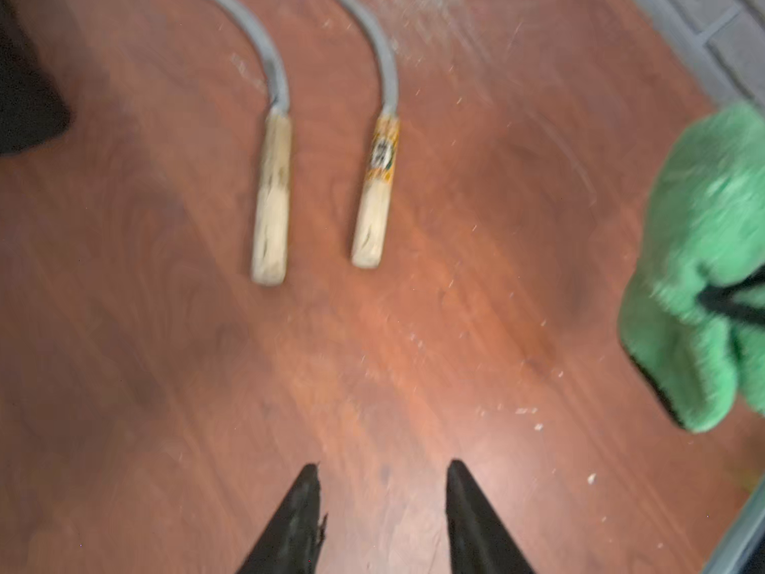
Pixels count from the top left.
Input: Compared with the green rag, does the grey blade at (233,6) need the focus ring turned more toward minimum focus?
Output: No
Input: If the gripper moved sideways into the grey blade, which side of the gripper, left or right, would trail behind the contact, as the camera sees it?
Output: Right
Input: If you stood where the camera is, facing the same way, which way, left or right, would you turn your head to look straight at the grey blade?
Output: Left
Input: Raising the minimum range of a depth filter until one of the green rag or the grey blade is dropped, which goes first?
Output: The green rag
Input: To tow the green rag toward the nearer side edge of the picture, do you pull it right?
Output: Yes
